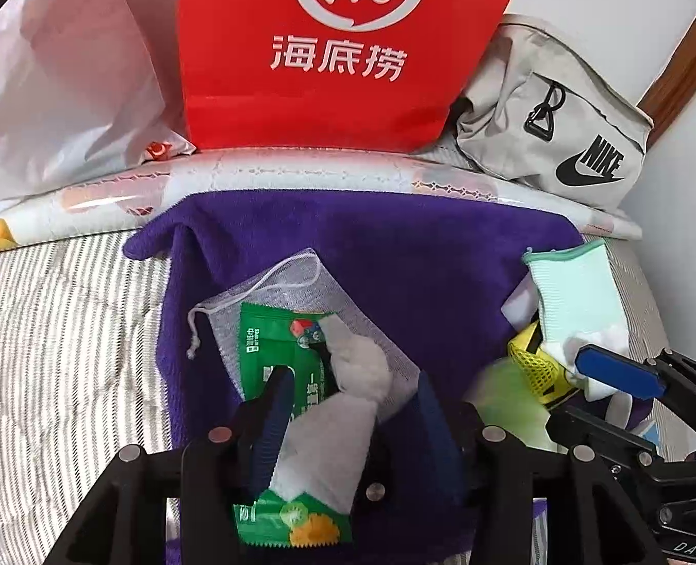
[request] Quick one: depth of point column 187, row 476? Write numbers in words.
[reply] six centimetres
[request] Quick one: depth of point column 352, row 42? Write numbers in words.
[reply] seventeen centimetres
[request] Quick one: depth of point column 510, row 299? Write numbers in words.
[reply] twenty-one centimetres
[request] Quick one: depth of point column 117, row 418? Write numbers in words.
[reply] thirteen centimetres
